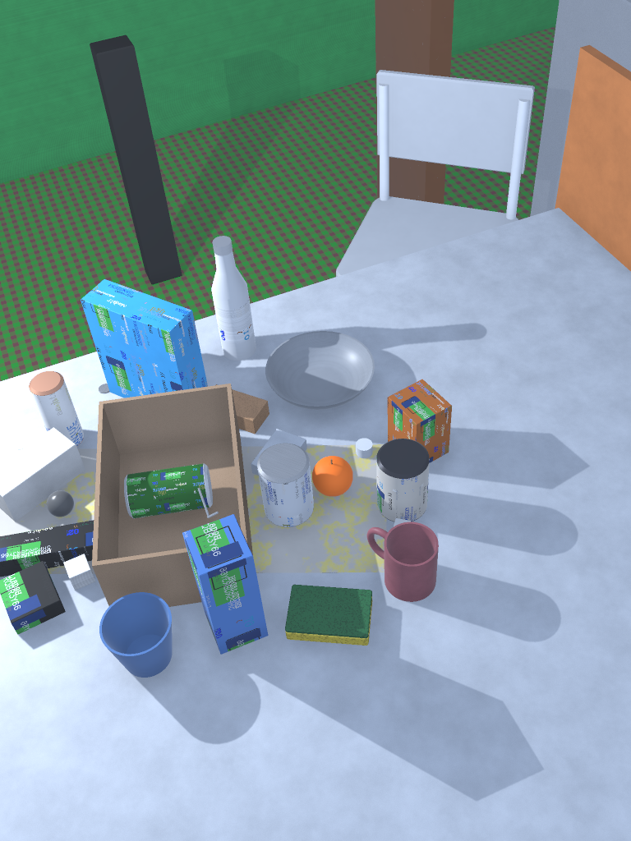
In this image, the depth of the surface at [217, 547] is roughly 1.08 metres.
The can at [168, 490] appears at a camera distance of 1.30 metres.
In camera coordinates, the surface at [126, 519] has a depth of 1.35 metres.
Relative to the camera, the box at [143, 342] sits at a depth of 1.38 metres.
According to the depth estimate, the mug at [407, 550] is 1.25 metres from the camera.
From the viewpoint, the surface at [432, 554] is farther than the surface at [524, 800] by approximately 0.19 metres.
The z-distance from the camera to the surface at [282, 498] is 1.27 metres.
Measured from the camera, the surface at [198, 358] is 1.42 metres away.
